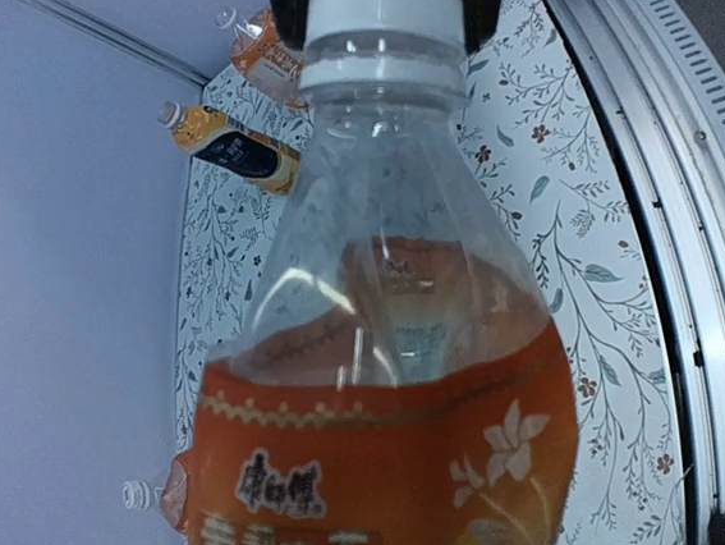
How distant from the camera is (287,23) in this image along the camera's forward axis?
66 mm

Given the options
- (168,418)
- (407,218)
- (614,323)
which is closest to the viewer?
(407,218)

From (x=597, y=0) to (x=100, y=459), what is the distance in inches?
36.11

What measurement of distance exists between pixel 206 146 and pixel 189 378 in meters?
0.391

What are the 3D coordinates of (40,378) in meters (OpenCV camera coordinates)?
(-0.490, 0.166, 0.528)

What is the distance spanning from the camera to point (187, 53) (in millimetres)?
864

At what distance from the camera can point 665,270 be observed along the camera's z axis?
29.0 centimetres

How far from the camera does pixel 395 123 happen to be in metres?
0.063

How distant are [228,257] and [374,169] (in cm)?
64.1

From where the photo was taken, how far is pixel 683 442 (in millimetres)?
254

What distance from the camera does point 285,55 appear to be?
21.03 inches

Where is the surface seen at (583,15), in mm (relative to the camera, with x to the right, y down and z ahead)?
(237, -270, 367)

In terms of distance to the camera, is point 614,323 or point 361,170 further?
point 614,323

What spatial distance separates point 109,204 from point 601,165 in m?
0.763

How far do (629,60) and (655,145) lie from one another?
0.314 feet

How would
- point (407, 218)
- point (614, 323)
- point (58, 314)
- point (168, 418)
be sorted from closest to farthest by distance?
point (407, 218)
point (614, 323)
point (58, 314)
point (168, 418)

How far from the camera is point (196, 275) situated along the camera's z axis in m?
0.718

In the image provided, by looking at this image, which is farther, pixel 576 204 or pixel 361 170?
pixel 576 204

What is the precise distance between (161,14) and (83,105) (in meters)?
0.258

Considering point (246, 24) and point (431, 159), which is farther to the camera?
point (246, 24)

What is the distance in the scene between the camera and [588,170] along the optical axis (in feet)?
1.136

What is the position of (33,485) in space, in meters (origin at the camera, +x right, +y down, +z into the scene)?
(-0.484, 0.322, 0.466)

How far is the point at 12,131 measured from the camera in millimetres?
557
